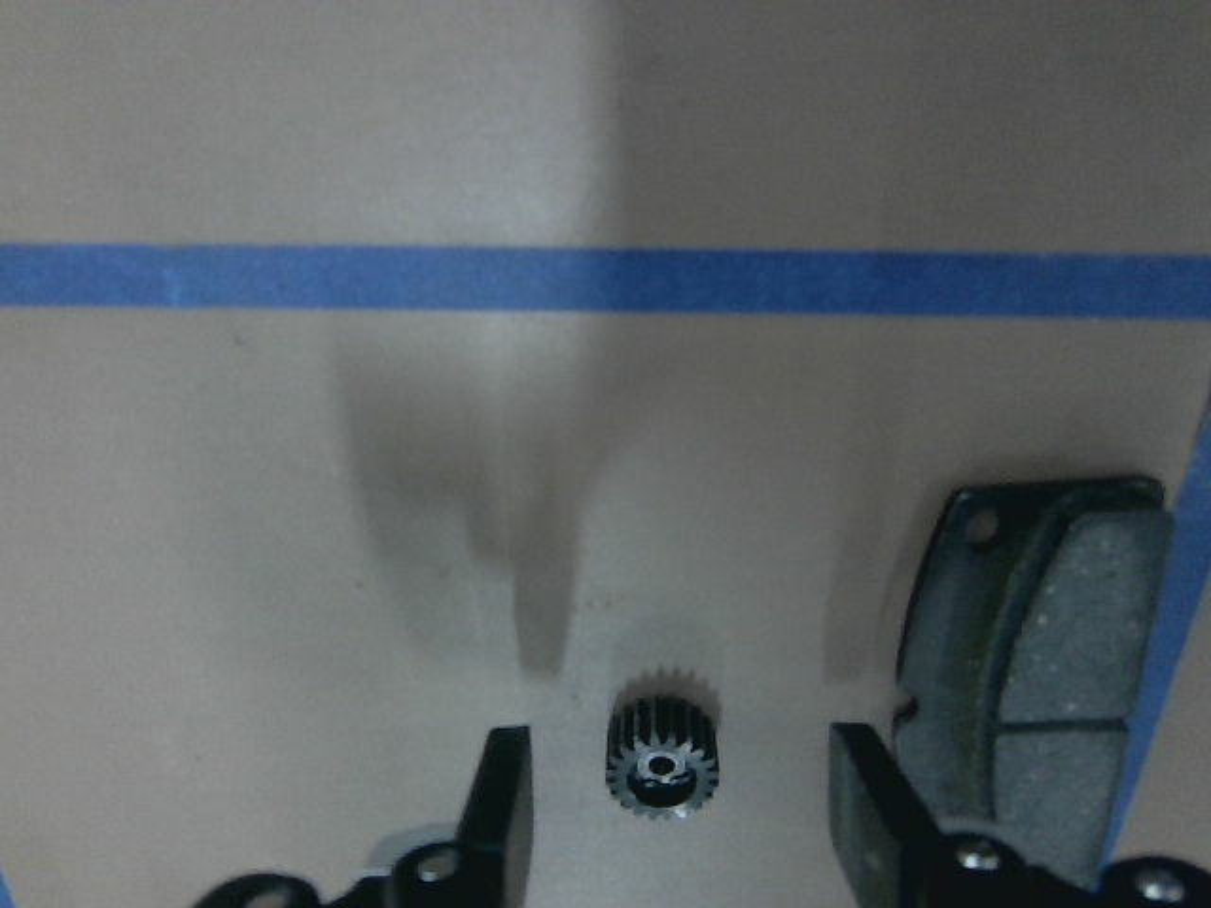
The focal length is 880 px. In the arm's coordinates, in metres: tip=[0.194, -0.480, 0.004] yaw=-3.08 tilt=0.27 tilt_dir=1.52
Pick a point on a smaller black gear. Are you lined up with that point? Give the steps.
Smaller black gear: pixel (663, 757)
Going straight down, the gripper lands at: (677, 755)
Gap right in the picture ≈ -0.002 m
Gap up in the picture ≈ -0.003 m
Picture right, in the arm's axes = (cos(yaw), sin(yaw)) = (cos(-3.08), sin(-3.08)) = (-0.998, -0.062)
Picture up, in the arm's axes = (-sin(yaw), cos(yaw)) = (0.062, -0.998)
Move = gap right · picture right + gap up · picture up = -0.002 · (-0.998, -0.062) + (-0.003) · (0.062, -0.998) = (0.002, 0.003) m
Goal = tip + move = (0.194, -0.480) + (0.002, 0.003) = (0.196, -0.477) m
Distance to move = √(0.002² + 0.003²) = 0.004 m
Lined up (within 0.02 m)? 0.004 < 0.02, so yes
